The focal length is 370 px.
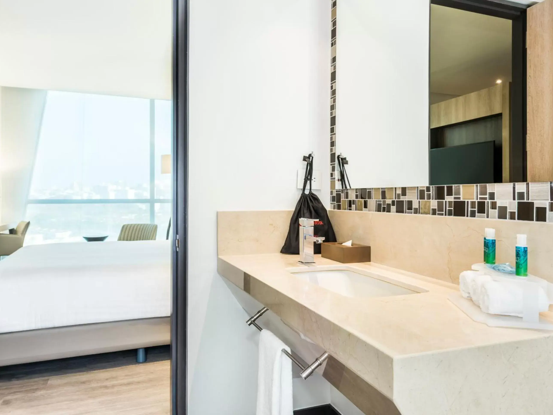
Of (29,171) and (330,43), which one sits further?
(330,43)

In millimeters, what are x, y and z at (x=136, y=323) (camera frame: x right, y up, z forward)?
(-755, -625, 1998)

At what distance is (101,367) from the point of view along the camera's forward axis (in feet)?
6.74

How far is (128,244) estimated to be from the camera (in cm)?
172

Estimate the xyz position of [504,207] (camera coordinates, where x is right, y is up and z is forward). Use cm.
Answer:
(62, 0, 101)

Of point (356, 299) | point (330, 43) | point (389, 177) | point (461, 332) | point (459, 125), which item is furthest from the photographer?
point (330, 43)

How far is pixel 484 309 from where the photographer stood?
76 cm

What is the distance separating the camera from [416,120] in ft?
4.45

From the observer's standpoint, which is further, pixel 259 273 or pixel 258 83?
pixel 258 83

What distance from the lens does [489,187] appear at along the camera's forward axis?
106 cm

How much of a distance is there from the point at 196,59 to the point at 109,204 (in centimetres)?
74

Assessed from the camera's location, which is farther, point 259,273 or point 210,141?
point 210,141

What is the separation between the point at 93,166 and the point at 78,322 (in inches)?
33.8

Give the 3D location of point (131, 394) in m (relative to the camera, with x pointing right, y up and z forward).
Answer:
(-0.74, -0.95, 1.90)

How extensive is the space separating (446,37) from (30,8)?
165 cm

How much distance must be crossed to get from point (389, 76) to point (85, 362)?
7.04 feet

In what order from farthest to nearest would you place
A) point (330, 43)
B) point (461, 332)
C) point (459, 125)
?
point (330, 43) → point (459, 125) → point (461, 332)

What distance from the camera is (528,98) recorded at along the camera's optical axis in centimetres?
95

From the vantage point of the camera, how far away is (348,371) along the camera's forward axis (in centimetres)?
83

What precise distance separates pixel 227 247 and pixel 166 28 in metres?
1.03

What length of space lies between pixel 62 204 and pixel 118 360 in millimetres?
1003

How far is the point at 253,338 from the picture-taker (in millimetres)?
1677

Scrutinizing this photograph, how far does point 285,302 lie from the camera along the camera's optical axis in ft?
3.12
